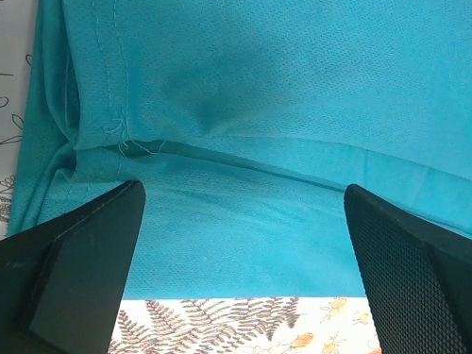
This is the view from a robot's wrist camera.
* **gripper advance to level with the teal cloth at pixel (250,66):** 5 cm
